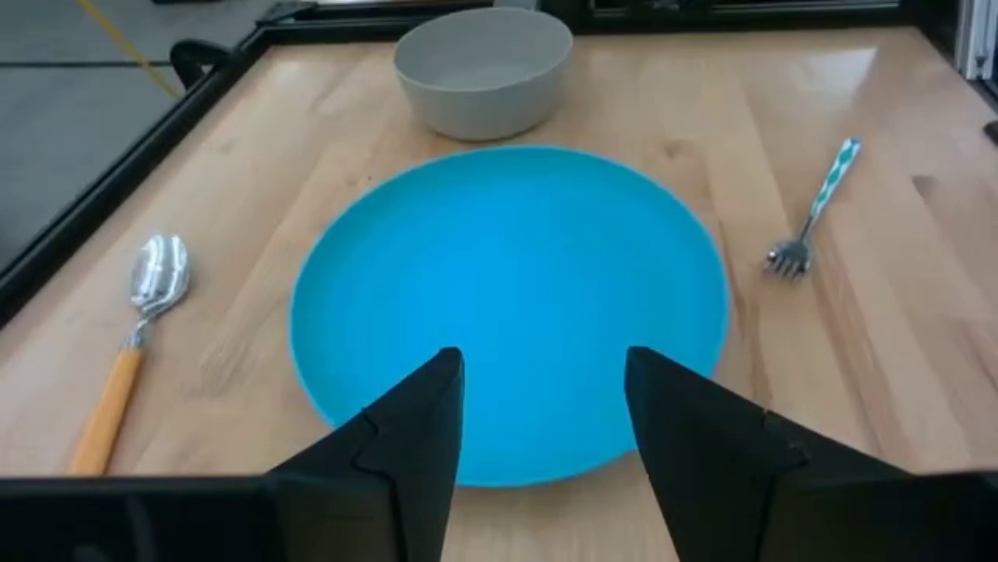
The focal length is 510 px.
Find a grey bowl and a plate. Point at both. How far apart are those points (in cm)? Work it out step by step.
Grey bowl: pixel (484, 56), depth: about 50.0 cm
Plate: pixel (518, 255), depth: about 33.8 cm
Offset across the image: about 20.9 cm
Depth offset = 50.0 - 33.8 = 16.2 cm
Total distance = sqrt(offset across the image^2 + depth offset^2) = sqrt(20.9^2 + 16.2^2) = 26.4 cm
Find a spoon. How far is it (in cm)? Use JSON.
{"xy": [161, 273], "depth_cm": 35.0}
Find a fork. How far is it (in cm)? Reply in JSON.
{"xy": [788, 258], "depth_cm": 31.9}
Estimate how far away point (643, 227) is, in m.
0.335
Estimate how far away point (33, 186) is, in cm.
201.7
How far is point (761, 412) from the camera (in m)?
0.074
